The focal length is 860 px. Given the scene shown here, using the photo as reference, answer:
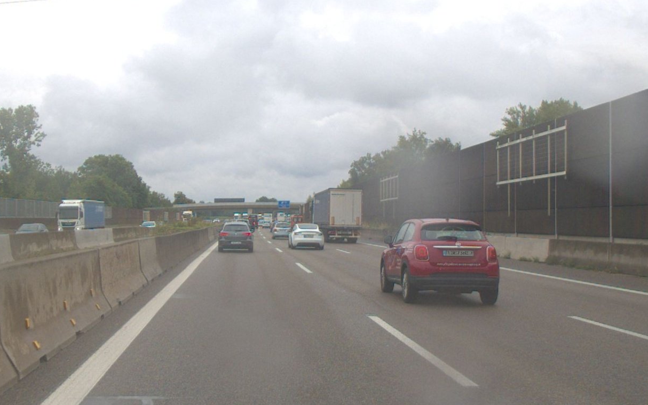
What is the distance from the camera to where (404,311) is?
14395 mm

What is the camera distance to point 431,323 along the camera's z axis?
511 inches

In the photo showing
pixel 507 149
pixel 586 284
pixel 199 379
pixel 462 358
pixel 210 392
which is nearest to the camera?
pixel 210 392

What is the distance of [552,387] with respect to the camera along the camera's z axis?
26.7ft

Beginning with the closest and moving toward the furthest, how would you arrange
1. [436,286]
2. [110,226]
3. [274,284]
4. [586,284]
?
[436,286] < [274,284] < [586,284] < [110,226]

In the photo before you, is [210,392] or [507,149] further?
[507,149]

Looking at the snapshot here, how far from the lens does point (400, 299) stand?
16843mm

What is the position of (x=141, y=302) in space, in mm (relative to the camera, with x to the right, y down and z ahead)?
(-3208, 1679, 14963)

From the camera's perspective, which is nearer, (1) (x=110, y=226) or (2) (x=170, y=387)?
(2) (x=170, y=387)

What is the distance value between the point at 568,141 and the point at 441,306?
2608 cm

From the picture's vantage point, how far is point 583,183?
125 feet

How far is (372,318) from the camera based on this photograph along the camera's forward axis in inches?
530

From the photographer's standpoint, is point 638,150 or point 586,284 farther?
point 638,150

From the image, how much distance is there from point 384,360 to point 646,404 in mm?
2850

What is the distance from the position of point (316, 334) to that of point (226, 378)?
11.4ft

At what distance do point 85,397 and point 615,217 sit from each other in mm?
31140

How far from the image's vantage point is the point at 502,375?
8.62m

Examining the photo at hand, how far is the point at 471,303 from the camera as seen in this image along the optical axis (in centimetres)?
1613

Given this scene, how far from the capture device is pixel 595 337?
1176 cm

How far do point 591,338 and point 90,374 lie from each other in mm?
6673

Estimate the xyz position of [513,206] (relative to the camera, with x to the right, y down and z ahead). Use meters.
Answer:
(10.29, 0.24, 48.04)

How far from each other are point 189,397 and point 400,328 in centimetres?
548

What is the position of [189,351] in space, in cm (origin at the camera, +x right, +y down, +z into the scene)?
(-150, 160, 956)
